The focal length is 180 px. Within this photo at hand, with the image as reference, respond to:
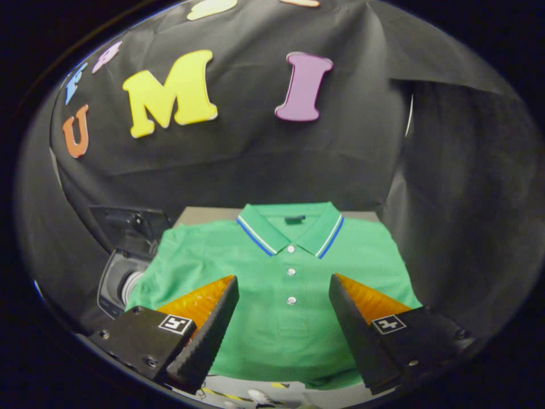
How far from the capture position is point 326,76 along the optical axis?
0.39 m

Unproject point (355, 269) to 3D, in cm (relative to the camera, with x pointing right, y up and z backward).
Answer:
(8.3, -7.6, -16.1)

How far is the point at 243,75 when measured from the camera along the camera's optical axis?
406 mm

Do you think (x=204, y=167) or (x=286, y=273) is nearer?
(x=286, y=273)

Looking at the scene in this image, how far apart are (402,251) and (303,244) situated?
53.8cm

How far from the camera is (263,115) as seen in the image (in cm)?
50.2

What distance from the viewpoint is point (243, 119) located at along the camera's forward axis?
1.683 ft

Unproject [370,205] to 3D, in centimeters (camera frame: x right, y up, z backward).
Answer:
(34.7, -0.3, -58.5)

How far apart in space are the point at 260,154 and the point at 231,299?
21.34 inches

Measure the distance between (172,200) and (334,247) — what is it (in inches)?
27.12

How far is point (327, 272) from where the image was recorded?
163 millimetres

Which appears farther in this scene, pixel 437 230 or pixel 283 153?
pixel 283 153

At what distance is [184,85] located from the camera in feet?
1.32

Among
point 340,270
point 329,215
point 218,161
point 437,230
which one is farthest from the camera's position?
point 218,161

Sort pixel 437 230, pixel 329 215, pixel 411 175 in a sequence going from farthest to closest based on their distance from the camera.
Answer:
pixel 411 175 → pixel 437 230 → pixel 329 215

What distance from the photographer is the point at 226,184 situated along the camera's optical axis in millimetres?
653

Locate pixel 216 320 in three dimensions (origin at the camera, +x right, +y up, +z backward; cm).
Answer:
(-3.4, -7.5, -8.1)

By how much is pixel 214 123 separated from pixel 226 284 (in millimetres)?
558

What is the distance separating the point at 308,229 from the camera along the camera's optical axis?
0.717 feet

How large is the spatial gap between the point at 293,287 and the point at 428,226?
1.623 feet

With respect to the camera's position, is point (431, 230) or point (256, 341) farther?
point (431, 230)

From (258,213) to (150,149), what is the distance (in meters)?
0.59

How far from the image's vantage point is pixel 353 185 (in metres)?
0.56
